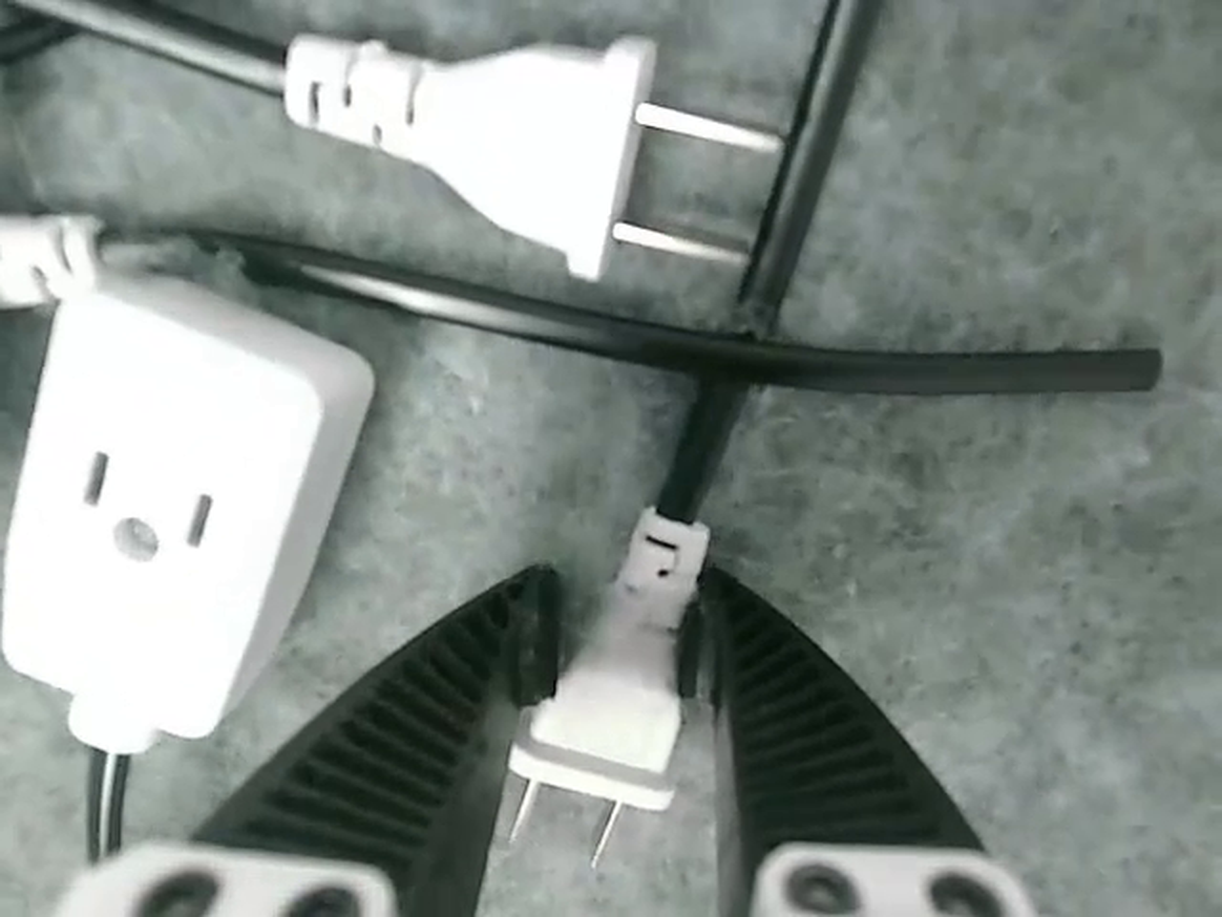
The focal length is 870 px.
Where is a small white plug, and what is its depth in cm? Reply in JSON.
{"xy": [600, 740], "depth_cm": 13.0}
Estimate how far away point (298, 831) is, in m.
0.081
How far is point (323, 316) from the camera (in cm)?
11.8
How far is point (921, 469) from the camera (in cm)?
12.2
